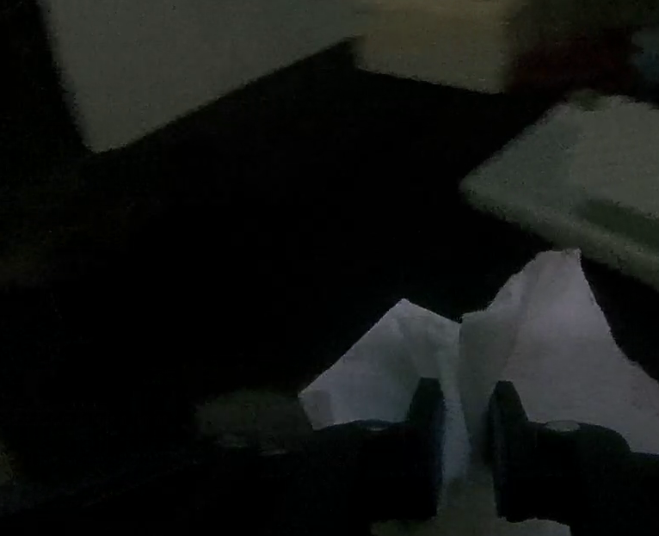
From where the picture was taken, pixel column 651, row 0 is about four hundred seventy-eight millimetres away.
Pixel column 75, row 108 appears at a camera distance of one thousand one hundred seventy-two millimetres.
The estimated depth of pixel column 84, row 92 from the camera is one thousand one hundred fifty-two millimetres.
Judging by eye, pixel column 107, row 124 is one thousand two hundred three millimetres from the camera.
Looking through the camera, pixel column 613, row 8 is about five hundred five millimetres away.
From where the picture was taken, pixel column 600, row 357 is about one hundred twenty-eight millimetres away.
The z-distance from the camera to pixel column 553, row 434 is ninety-one millimetres.
